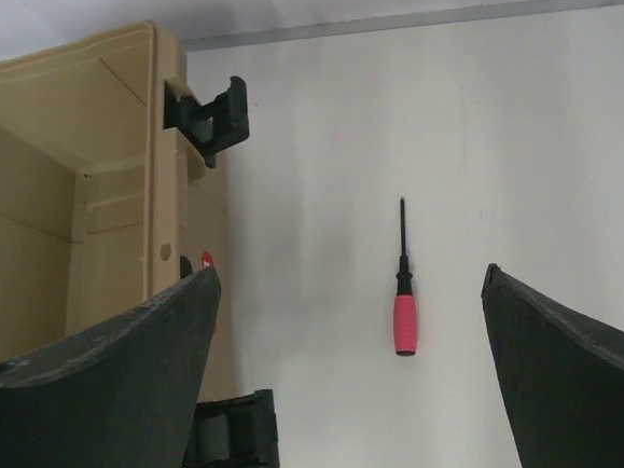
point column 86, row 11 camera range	61.9 cm
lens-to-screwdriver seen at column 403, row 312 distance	42.8 cm
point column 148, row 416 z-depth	10.2 cm
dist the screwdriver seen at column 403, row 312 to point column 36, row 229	39.5 cm
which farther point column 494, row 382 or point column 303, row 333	point column 303, row 333
